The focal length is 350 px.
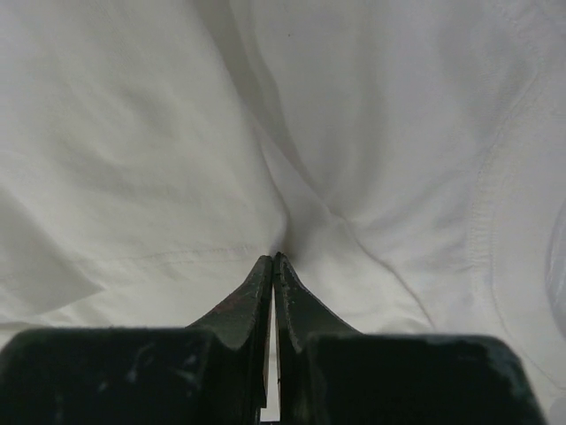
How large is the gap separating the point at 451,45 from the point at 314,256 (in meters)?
0.092

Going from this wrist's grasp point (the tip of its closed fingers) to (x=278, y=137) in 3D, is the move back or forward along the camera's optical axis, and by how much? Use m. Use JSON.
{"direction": "back", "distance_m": 0.032}

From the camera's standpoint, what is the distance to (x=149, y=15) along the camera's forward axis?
9.8 centimetres

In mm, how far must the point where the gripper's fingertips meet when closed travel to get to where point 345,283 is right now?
36

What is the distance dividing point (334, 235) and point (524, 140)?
7.2cm

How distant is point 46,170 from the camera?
13.5 cm

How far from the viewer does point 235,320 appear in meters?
0.081

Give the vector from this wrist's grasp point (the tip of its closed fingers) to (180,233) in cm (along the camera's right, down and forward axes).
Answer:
(-4.1, -1.2, 0.3)

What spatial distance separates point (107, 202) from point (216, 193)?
1.85 inches

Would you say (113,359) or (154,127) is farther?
(154,127)

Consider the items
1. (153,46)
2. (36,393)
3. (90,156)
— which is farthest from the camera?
(90,156)

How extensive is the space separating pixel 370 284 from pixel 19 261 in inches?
6.58

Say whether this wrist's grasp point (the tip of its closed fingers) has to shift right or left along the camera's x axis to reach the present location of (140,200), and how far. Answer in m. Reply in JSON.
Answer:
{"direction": "left", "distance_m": 0.055}

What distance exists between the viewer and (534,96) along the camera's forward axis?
9.8 cm

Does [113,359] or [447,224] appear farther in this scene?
[447,224]

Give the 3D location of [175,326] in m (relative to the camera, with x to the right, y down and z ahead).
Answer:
(-0.061, 0.063, 0.197)

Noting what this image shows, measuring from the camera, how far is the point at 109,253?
0.163 meters

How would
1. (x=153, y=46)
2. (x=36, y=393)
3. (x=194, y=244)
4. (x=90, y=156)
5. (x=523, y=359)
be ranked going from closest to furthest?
(x=36, y=393)
(x=153, y=46)
(x=90, y=156)
(x=194, y=244)
(x=523, y=359)

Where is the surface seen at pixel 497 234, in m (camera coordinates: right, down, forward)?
(0.082, 0.007, 0.131)

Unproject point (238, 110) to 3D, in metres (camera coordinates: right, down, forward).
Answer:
(-0.014, -0.034, 0.112)

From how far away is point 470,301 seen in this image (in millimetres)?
156

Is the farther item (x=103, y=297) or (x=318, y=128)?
(x=103, y=297)

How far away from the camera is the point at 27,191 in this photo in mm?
144

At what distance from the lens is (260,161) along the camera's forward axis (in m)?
0.123

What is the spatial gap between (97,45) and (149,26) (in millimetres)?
18

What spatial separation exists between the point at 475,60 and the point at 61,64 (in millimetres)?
124

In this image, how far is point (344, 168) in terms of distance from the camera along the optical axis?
0.397 ft
